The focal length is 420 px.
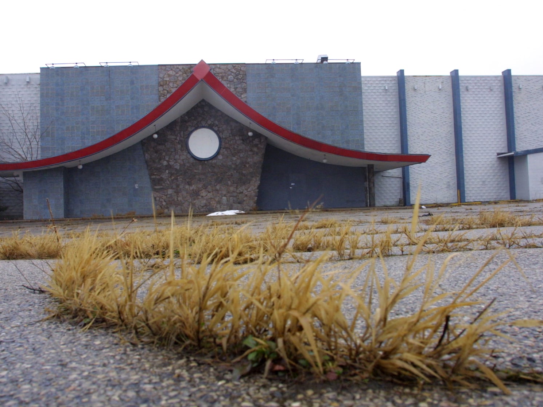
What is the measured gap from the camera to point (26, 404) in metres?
1.02

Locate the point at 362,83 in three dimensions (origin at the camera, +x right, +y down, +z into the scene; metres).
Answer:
(5.22, -6.92, 24.26)

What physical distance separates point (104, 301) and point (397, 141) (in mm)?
24499

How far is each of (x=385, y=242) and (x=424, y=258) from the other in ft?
1.00

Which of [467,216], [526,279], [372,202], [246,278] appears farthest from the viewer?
[372,202]

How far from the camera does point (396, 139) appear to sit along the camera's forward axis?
24435 mm

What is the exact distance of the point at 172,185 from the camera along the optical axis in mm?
18380

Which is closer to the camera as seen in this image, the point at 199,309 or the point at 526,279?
the point at 199,309

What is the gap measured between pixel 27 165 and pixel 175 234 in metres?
17.2

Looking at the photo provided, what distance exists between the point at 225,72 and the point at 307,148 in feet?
22.0

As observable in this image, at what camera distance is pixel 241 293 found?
1.58m

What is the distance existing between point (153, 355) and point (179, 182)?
690 inches

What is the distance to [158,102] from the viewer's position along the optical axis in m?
20.7

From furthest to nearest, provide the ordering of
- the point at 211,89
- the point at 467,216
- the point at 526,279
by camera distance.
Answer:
the point at 211,89 → the point at 467,216 → the point at 526,279

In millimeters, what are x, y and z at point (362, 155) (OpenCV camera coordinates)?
(3978, -2109, 18481)

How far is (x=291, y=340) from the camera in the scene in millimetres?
1119

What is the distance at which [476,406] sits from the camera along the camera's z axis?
3.14ft

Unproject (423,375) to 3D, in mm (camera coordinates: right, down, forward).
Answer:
(384, 434, 1065)

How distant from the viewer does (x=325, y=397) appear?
1009mm

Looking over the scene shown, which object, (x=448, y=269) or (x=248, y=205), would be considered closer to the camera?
(x=448, y=269)

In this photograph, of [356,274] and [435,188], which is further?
[435,188]

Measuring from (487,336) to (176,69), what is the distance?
2168 centimetres

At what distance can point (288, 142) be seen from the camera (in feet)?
58.4
